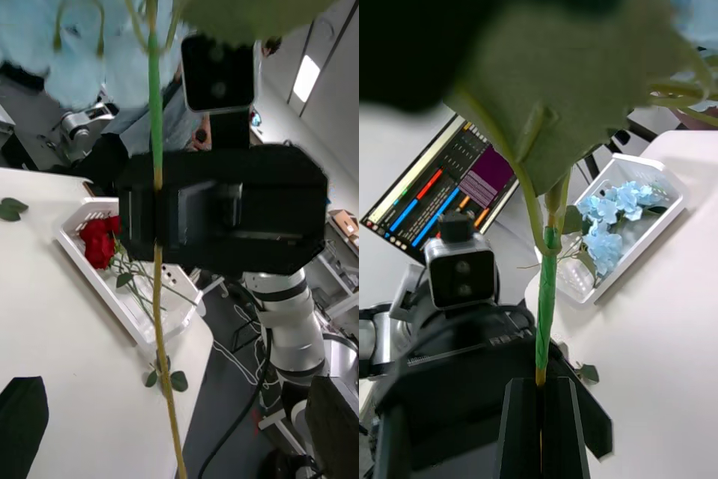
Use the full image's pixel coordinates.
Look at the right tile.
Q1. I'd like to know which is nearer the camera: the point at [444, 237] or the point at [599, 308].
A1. the point at [444, 237]

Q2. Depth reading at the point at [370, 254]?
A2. 2.043 metres

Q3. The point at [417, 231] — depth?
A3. 1.828 metres

